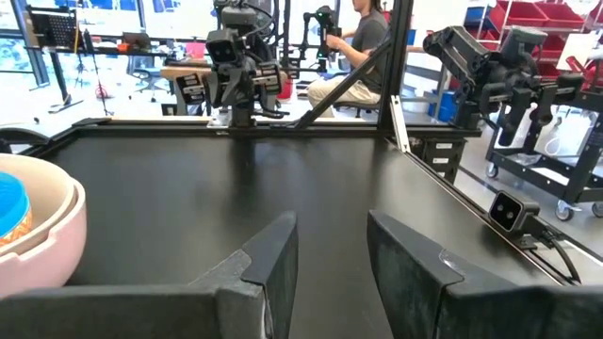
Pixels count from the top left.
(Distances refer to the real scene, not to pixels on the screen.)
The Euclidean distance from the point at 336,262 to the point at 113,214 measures 12.5 inches.
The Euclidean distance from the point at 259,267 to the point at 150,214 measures 16.6 inches.
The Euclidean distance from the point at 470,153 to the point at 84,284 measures 123.6 inches.
